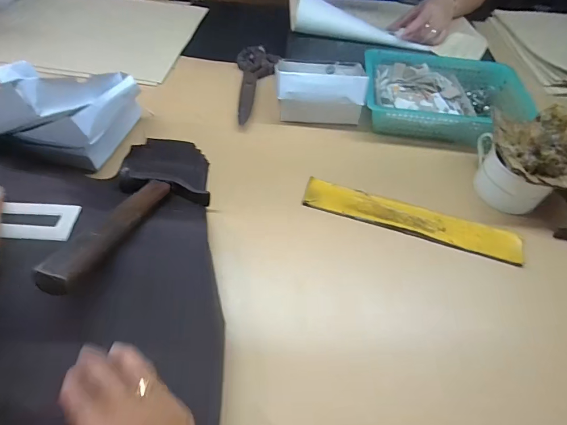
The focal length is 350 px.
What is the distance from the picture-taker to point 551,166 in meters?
0.423

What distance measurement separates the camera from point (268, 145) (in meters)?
0.530

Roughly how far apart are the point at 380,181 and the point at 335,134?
105 millimetres

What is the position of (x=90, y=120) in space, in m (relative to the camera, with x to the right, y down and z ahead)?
(-0.225, -0.108, 0.407)

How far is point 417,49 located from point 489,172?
13.90 inches

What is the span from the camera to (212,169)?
48.6cm

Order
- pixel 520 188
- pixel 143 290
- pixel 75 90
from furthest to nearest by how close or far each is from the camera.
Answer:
1. pixel 520 188
2. pixel 75 90
3. pixel 143 290

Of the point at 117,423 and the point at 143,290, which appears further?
the point at 143,290

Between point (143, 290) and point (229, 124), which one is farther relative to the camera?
point (229, 124)

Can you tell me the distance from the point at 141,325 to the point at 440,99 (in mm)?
559

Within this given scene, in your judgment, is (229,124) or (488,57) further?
(488,57)

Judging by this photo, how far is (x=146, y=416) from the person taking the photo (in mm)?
248

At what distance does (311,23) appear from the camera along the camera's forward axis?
2.243 feet

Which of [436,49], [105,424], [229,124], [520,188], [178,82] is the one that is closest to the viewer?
[105,424]

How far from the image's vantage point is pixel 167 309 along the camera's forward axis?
352mm

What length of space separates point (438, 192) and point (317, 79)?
243 mm

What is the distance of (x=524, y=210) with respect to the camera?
1.523 feet

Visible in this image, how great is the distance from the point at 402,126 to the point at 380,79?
0.110 m

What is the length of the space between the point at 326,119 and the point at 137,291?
37.6cm

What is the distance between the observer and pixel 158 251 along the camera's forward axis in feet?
1.185

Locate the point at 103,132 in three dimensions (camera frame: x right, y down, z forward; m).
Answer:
(-0.226, -0.101, 0.439)

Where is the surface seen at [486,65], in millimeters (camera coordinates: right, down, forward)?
(364, -264, 627)

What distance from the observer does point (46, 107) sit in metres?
0.362
